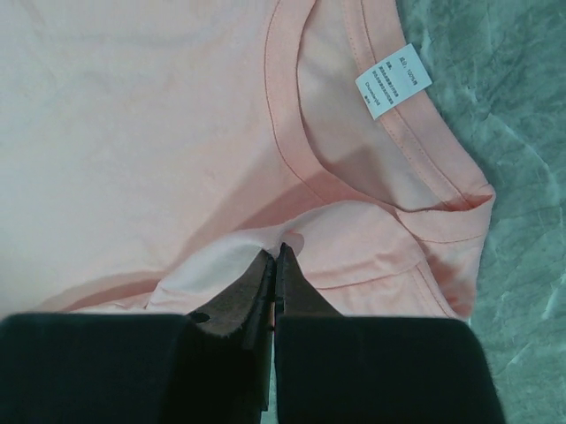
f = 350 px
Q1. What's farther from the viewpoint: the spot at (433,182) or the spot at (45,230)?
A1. the spot at (45,230)

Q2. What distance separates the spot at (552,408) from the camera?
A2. 9.9 inches

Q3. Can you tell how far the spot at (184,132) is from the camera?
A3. 9.9 inches

